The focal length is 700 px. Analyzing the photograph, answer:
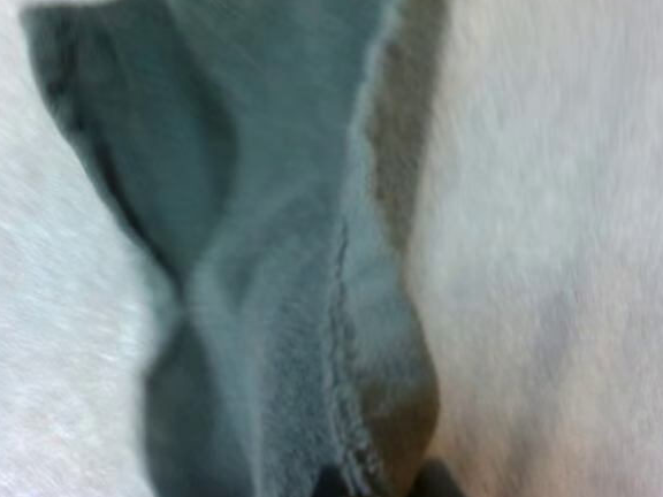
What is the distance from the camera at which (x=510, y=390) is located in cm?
28.5

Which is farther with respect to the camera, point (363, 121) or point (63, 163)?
point (63, 163)

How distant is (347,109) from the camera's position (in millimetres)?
207

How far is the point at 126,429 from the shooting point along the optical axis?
0.300 meters

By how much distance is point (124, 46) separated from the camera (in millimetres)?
233

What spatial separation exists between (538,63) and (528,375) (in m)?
0.130

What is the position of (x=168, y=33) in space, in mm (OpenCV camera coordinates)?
(-52, -69, 230)

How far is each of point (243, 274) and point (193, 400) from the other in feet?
0.133

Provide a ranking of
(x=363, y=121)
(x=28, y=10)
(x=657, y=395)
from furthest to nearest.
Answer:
1. (x=28, y=10)
2. (x=657, y=395)
3. (x=363, y=121)

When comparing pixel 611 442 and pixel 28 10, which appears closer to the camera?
pixel 611 442

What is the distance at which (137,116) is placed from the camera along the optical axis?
230 mm

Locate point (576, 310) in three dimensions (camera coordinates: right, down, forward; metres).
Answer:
(0.099, 0.025, 0.282)

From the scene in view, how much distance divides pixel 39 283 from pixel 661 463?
0.926 ft

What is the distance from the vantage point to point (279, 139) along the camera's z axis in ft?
0.703

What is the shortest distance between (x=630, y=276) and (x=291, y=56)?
162 millimetres

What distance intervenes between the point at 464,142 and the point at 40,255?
0.204 meters

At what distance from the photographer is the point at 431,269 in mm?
286

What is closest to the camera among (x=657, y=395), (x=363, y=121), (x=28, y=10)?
(x=363, y=121)

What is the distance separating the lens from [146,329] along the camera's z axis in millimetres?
223

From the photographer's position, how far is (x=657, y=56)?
285mm

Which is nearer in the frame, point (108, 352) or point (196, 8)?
point (196, 8)

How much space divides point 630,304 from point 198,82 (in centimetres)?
18.5

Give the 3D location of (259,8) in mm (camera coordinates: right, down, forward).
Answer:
(-22, -75, 222)
